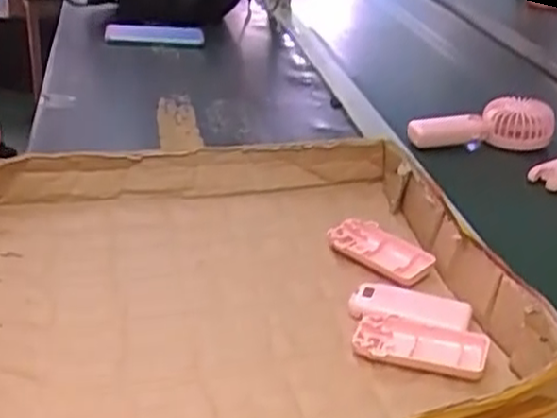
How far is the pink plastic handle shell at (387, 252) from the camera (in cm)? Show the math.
Edges: (336, 225), (426, 274)
True span ≈ 9.1 cm
Apparent span = √((426 - 336)² + (274 - 225)²) = 102 px
Focal length ≈ 740 px
Distance = focal length × true span / apparent span = 740 × 9.1 / 102 = 66.0 cm
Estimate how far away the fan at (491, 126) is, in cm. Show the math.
Edges: (407, 124), (555, 123)
True span ≈ 18.2 cm
Apparent span = √((555 - 407)² + (124 - 123)²) = 148 px
Distance = focal length × true span / apparent span = 740 × 18.2 / 148 = 91.0 cm
